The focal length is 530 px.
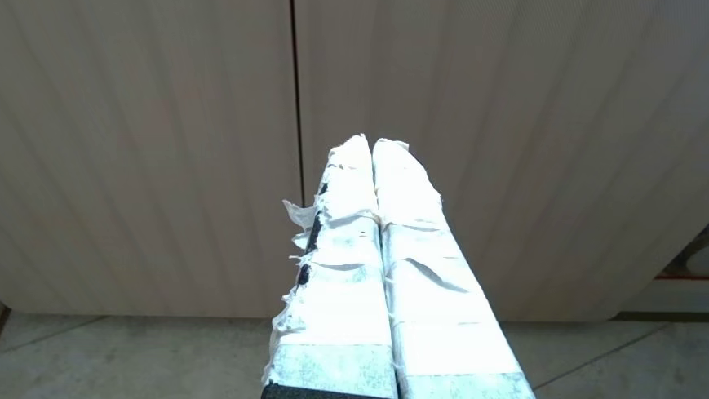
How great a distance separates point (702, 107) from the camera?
0.422m

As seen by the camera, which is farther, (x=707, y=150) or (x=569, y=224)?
(x=569, y=224)

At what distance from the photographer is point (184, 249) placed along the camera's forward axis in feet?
1.908

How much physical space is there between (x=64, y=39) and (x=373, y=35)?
213 mm

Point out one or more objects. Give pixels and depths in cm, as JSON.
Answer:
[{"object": "floor tiles", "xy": [130, 387], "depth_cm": 71.5}]

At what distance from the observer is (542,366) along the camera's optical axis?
2.506 ft

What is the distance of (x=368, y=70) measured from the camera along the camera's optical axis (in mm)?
384

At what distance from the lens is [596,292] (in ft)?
2.235

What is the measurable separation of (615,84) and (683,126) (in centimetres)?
8.7

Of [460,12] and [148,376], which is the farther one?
[148,376]

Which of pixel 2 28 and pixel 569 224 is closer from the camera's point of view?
pixel 2 28

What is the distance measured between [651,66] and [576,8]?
85 mm

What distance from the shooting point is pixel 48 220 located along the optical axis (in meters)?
0.534

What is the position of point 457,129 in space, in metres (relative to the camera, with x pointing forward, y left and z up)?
(0.437, -0.084, 0.057)

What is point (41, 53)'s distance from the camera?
364 mm

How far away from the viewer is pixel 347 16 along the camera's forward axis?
1.138 ft

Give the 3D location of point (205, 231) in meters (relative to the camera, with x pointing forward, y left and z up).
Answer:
(0.554, 0.157, -0.034)

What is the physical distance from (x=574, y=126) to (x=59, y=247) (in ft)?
1.766
